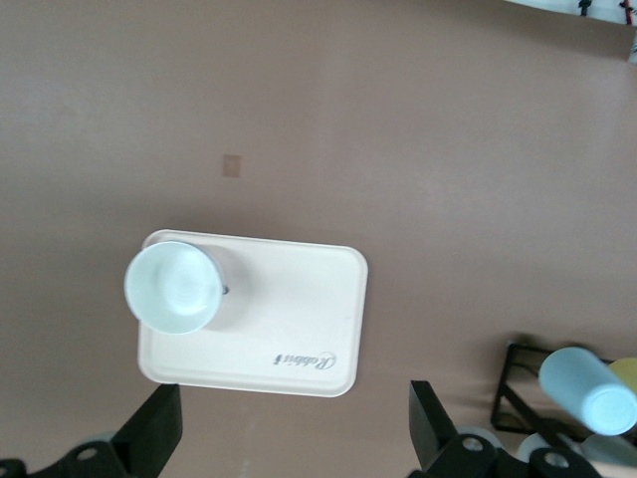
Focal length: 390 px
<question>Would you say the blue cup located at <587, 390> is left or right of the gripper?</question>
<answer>right</answer>
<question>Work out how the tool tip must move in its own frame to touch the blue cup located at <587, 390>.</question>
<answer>right by 29.2 centimeters, down by 11.5 centimeters, forward by 23.2 centimeters</answer>
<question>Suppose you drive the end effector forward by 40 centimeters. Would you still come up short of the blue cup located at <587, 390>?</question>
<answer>no</answer>
